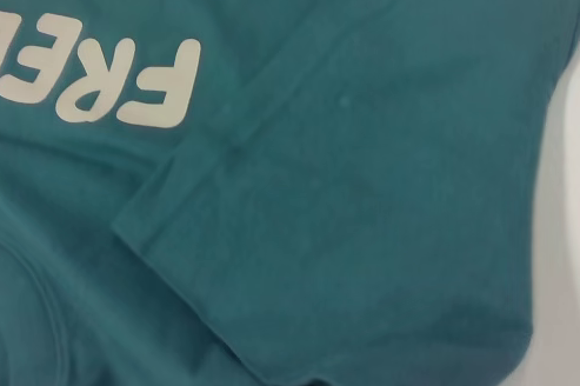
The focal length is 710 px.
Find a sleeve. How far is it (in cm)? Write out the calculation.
Position in the image: (338, 224)
Opposite edges: (286, 42), (529, 292)
Size in pixels = √((529 − 286)² + (292 − 42)²) = 349 px
True size ≈ 14.1 cm
Distance = focal length × true size / size in pixels = 710 × 14.1 / 349 = 28.7 cm
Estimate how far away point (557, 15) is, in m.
0.277
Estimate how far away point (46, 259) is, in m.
0.313
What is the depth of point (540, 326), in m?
0.239
